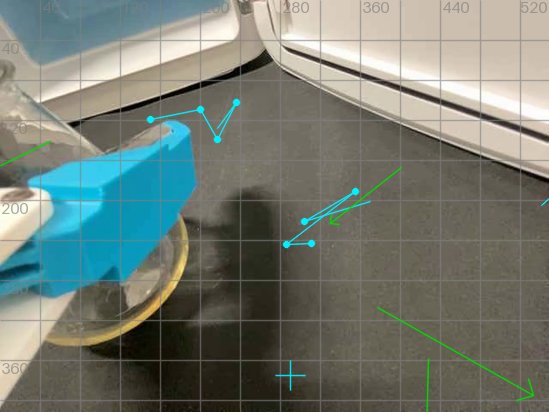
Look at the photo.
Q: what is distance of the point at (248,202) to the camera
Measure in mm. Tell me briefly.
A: Roughly 222 mm.
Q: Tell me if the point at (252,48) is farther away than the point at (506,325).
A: Yes.
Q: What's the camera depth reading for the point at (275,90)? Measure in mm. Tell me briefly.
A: 300 mm or so.
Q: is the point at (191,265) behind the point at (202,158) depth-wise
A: No.
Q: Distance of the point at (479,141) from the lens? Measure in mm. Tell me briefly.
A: Roughly 191 mm from the viewpoint.
